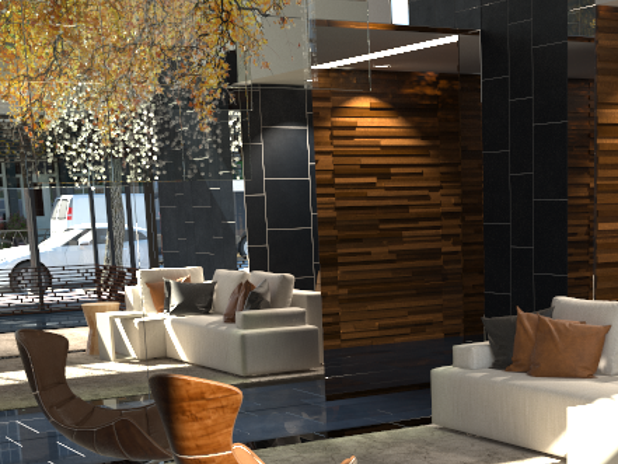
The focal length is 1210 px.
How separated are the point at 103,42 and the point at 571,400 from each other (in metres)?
3.43

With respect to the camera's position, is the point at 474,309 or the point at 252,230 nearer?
the point at 252,230

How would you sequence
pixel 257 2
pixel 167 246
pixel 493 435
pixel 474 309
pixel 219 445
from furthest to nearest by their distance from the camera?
1. pixel 474 309
2. pixel 167 246
3. pixel 257 2
4. pixel 493 435
5. pixel 219 445

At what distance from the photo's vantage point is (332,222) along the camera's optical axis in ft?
41.5

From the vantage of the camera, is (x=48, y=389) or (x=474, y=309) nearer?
(x=48, y=389)

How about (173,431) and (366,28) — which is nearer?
(173,431)

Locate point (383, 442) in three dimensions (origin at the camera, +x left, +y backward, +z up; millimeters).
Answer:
(-462, -7567, -1320)

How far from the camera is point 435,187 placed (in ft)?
43.4

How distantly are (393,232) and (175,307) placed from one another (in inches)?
184

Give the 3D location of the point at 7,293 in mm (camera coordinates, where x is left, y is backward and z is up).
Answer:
(1959, -8188, -425)

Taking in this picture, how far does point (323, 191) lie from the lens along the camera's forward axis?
41.3 ft

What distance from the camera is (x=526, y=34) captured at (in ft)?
30.9

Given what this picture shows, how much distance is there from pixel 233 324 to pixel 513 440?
8.46ft

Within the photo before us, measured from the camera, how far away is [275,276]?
9.08 meters

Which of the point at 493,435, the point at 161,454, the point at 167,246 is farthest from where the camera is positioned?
the point at 167,246

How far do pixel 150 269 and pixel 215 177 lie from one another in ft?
3.63

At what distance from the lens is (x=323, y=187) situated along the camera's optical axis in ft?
41.3

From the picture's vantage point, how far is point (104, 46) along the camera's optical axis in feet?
24.8

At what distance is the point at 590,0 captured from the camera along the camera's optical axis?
28.8 feet

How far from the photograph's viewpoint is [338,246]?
41.6 ft

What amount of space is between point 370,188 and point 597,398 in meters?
6.57

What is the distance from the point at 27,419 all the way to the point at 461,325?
6.31 m

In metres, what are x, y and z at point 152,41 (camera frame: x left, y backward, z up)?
(0.92, -7.68, 1.10)
